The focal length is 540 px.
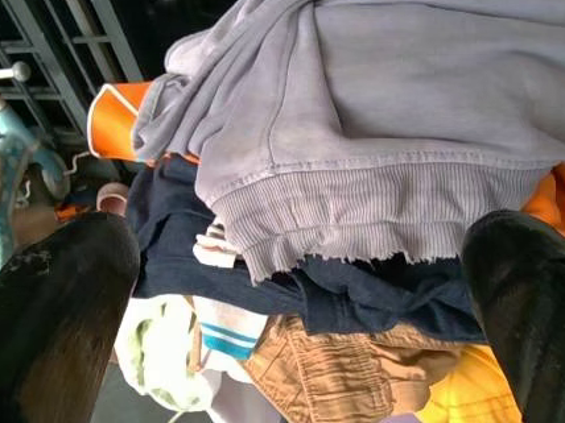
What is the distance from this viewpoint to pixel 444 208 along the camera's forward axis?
266mm

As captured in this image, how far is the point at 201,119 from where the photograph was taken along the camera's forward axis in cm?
35.3

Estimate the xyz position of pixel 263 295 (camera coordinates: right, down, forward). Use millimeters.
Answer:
(-12, 50, 317)

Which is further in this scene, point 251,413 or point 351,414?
point 251,413

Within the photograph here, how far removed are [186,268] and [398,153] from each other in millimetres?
159

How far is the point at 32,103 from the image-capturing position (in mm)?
1394

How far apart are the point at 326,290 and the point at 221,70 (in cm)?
15.6

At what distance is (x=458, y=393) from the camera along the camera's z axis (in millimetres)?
308

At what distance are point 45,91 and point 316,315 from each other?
4.245 ft

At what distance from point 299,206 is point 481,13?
0.473ft

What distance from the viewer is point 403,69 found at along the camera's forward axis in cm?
27.5

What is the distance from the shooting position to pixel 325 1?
34.1 cm

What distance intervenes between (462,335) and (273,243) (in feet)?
0.369

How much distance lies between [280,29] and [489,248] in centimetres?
26.7

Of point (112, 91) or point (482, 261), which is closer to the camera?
point (482, 261)

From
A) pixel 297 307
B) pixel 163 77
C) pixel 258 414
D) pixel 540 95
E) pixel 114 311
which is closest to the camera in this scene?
pixel 114 311

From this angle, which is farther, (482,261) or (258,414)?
(258,414)

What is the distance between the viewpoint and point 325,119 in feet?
0.900

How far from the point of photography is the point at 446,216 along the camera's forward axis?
0.873 ft

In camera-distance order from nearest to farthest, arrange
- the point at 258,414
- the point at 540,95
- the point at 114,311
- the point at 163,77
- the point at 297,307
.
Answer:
the point at 114,311 < the point at 540,95 < the point at 297,307 < the point at 163,77 < the point at 258,414

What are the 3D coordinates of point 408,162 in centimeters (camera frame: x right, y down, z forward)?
(6.2, -2.4, 26.7)

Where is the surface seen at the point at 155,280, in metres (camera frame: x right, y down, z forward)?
(-0.089, 0.048, 0.375)

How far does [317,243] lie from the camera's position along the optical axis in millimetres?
292
